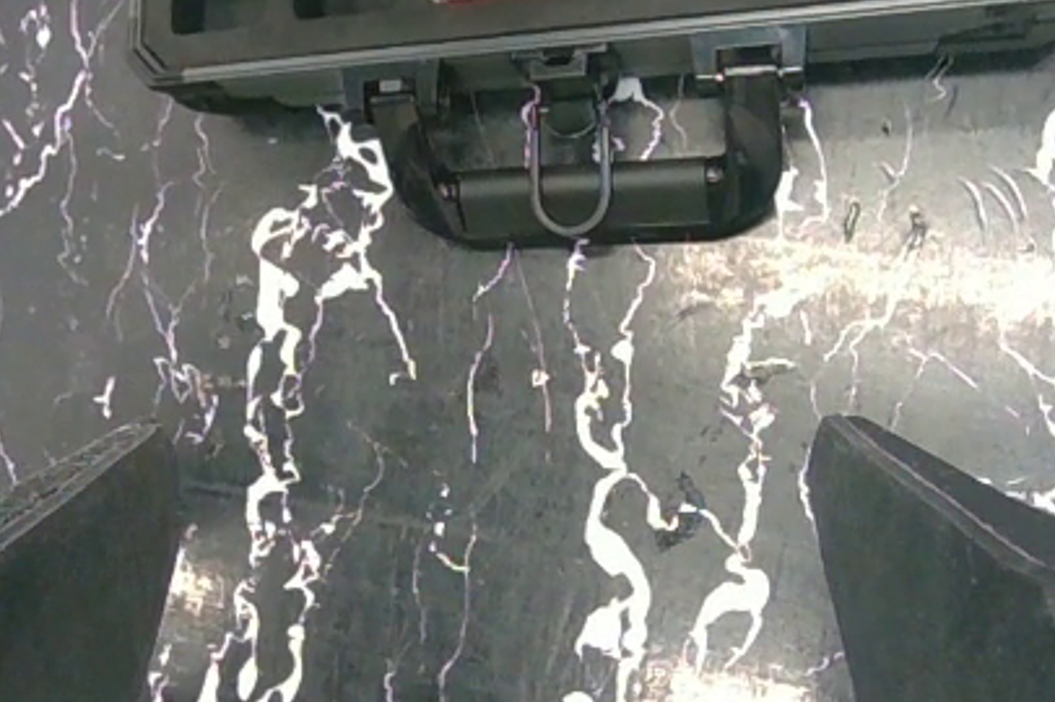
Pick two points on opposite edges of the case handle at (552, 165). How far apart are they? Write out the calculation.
True size ≈ 13.7 cm
Edges: (390, 173), (782, 155)
Size in the image = sqrt((782 - 390)^2 + (173 - 155)^2) = 392 px
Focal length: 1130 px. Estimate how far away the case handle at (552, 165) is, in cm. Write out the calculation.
Depth = focal length * true size / size in the image = 1130 * 13.7 / 392 = 39.5 cm
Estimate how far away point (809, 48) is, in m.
0.37
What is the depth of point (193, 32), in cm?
42.5
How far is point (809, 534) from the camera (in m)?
0.38
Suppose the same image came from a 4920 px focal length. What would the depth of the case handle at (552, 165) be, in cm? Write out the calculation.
Depth = focal length * true size / size in the image = 4920 * 13.7 / 392 = 171.9 cm
